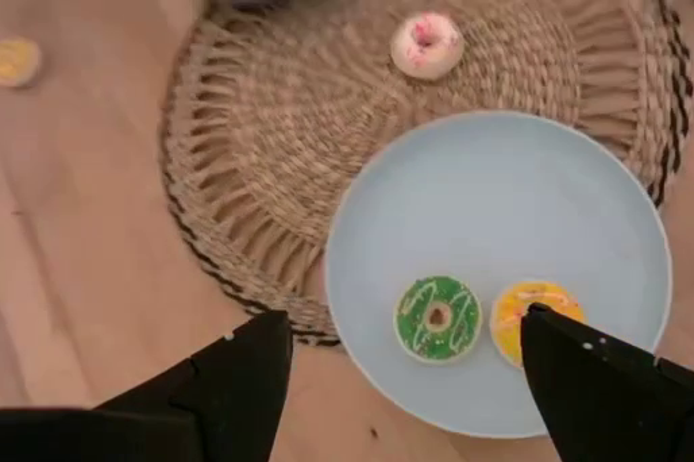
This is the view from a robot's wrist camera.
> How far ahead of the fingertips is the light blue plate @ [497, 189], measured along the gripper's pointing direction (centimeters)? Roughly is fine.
About 17 centimeters, forward only.
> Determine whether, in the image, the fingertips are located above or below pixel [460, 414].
In the image, the fingertips are above pixel [460, 414].
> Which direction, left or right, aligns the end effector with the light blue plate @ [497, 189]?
right
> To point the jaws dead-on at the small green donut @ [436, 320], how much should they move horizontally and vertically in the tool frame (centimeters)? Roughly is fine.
Move the gripper 3 centimeters right and 7 centimeters down.
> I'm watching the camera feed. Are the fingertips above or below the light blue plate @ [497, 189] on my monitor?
In the picture, the fingertips are below the light blue plate @ [497, 189].
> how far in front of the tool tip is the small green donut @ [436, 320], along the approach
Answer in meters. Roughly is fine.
The small green donut @ [436, 320]: 0.11 meters.
